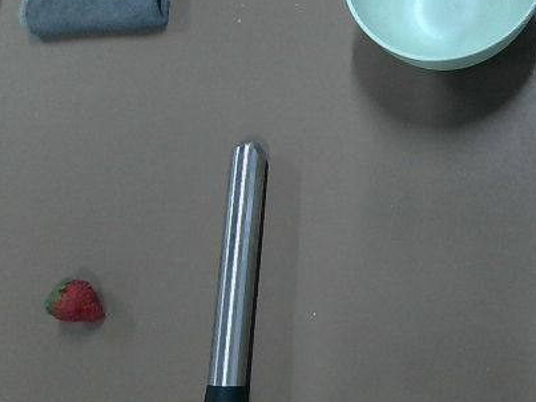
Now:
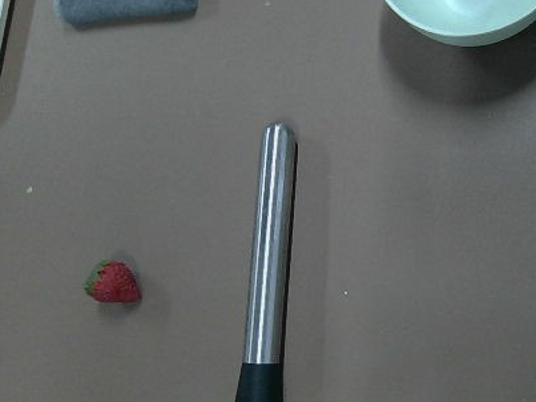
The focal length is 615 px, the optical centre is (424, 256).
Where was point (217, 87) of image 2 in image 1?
[186, 103]
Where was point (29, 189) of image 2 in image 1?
out of view
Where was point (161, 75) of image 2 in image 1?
[129, 89]
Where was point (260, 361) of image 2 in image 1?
[225, 383]
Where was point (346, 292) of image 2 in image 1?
[315, 313]
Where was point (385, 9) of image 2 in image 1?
[357, 31]
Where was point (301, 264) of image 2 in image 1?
[269, 284]
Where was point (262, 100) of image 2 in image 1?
[233, 118]
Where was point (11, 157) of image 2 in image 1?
out of view
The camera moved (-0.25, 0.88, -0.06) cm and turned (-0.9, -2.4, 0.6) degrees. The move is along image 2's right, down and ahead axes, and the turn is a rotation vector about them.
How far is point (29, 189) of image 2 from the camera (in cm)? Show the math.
Same point in image 1: out of view, so can't triangulate
Depth by eye ≈ 50.0 cm
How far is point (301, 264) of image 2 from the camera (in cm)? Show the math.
Same point in image 1: (269, 284)
Lens distortion: small
With the camera's turn undone = (269, 284) rotated by (0.9, 2.4, -0.6) degrees = (296, 276)
Disparity in y = 276 − 264 = 12 px
Pixels from centre = 276 − 256 = 20 px
Depth = (focal length × move down − pixels from centre × move ahead) ÷ disparity = (615 × 0.88 − 20 × (-0.06)) ÷ 12 = (541.2 − (-1.2)) ÷ 12 = 542.4 ÷ 12 = 45.2 cm
